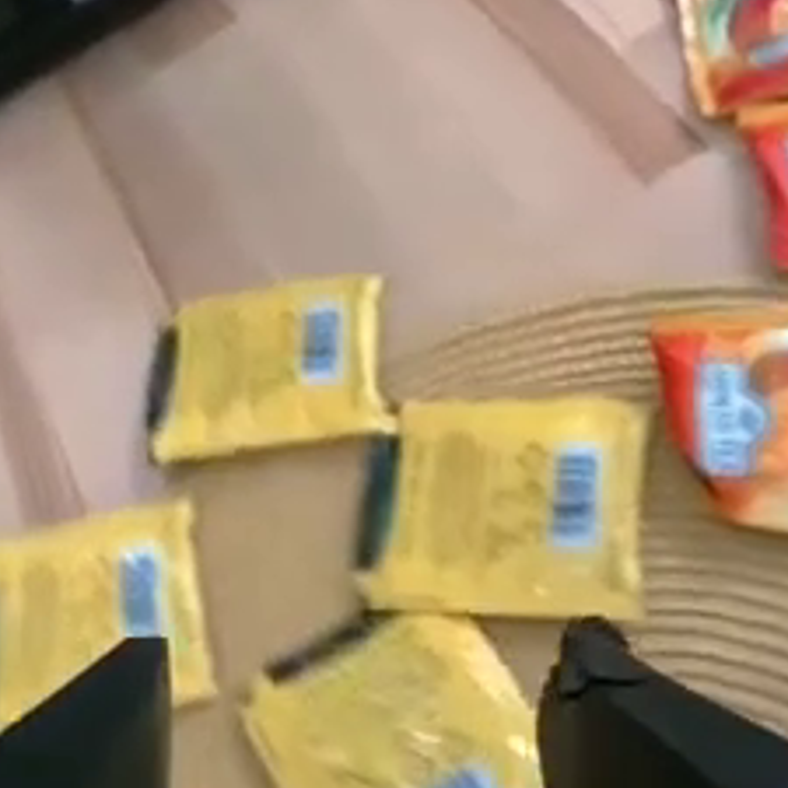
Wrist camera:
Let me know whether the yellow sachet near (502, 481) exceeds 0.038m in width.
Yes.
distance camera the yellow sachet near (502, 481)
That's 0.307m.
